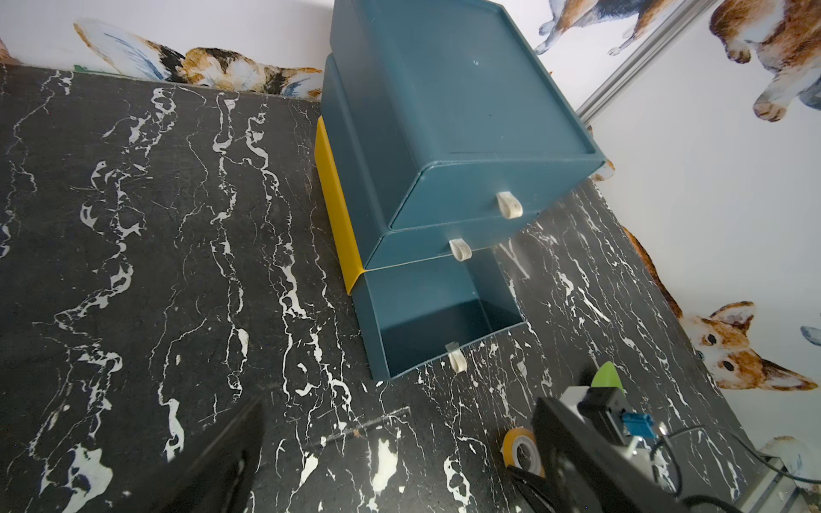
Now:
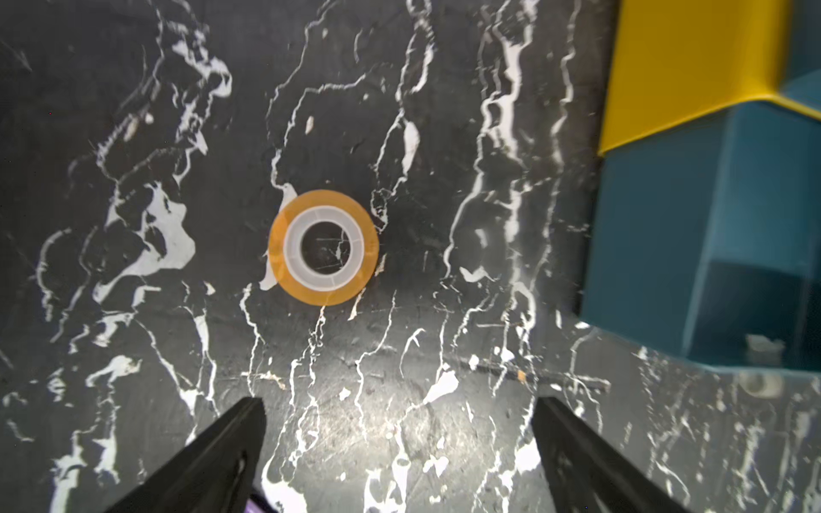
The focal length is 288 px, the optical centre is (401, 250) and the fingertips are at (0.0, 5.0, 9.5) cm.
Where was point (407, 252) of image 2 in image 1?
[259, 399]
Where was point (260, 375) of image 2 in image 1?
out of view
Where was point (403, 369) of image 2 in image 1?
[279, 471]
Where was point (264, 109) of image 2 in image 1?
[146, 364]
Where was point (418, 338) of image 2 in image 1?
[282, 446]
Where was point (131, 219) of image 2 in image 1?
[60, 478]
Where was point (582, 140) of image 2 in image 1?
[340, 291]
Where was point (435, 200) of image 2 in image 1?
[268, 361]
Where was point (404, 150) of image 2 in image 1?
[241, 344]
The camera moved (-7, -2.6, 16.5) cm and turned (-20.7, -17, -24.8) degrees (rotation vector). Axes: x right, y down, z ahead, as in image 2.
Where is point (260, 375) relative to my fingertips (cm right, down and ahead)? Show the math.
Match in image 1: out of view, so can't triangulate
Estimated depth ≈ 14.7 cm
Right of the camera ≈ -7.2 cm
Down from the camera ≈ 6.0 cm
From the fingertips = (right, down, depth) - fingertips = (-7.2, 6.0, 14.7) - (0.0, 5.0, 9.5) = (-7.2, 1.0, 5.2) cm
Would the fingertips close on that exact spot? no
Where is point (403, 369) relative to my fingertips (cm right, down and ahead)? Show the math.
Match in image 1: (279, 471)
Lens distortion: small, but non-square pixels can throw off triangulation
Estimated depth ≈ 16.0 cm
Right of the camera ≈ 0.1 cm
Down from the camera ≈ 6.2 cm
From the fingertips = (right, down, depth) - fingertips = (0.1, 6.2, 16.0) - (0.0, 5.0, 9.5) = (0.1, 1.2, 6.5) cm
Would the fingertips close on that exact spot? no
